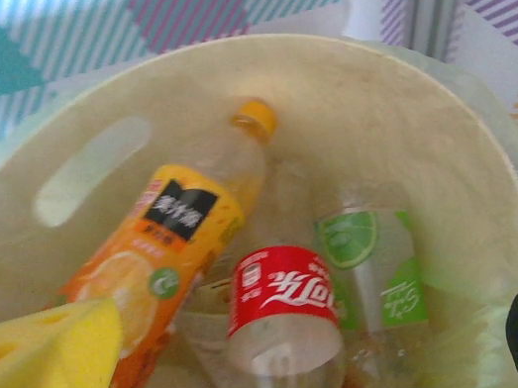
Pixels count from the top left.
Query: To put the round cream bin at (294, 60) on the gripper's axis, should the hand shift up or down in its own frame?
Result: It's up in the gripper's frame.
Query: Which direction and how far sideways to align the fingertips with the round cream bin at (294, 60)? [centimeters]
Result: Should be 1.1 centimeters to the left.
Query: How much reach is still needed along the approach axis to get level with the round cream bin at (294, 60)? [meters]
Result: Looks like 0.191 meters.
